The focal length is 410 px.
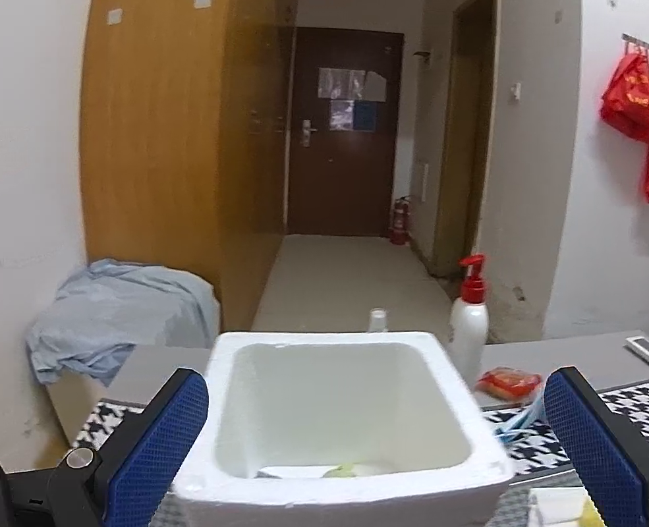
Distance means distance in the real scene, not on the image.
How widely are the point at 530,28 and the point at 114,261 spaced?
2063 millimetres

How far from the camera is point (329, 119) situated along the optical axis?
3.72 meters

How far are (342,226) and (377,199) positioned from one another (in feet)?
1.43

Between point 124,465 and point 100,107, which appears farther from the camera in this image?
point 100,107

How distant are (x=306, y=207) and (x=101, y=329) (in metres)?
3.03

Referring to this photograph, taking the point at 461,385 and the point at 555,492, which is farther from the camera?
the point at 555,492

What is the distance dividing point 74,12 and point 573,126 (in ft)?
6.25

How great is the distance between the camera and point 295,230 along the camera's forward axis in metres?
4.06

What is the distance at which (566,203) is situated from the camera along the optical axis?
130.1 cm

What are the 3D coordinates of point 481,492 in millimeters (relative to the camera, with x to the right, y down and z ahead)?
(78, 122, 177)

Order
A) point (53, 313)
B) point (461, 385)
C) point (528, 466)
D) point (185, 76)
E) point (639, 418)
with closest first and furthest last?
point (461, 385) < point (528, 466) < point (639, 418) < point (53, 313) < point (185, 76)

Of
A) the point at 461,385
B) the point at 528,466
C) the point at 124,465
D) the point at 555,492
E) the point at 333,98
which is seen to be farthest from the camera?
the point at 333,98

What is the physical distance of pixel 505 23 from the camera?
5.585 feet

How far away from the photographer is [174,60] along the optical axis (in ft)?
4.06

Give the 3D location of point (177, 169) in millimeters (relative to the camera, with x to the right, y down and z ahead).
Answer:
(-534, -329, 1366)

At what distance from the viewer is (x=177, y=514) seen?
314mm

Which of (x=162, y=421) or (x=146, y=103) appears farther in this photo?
(x=146, y=103)

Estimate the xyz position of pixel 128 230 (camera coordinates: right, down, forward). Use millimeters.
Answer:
(-761, -122, 1438)

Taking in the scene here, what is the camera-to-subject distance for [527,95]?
1563 millimetres

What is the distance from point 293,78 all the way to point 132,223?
2.73 meters

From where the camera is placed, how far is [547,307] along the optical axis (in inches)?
56.46

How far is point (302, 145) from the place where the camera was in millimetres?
3801

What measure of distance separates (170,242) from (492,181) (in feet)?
5.24
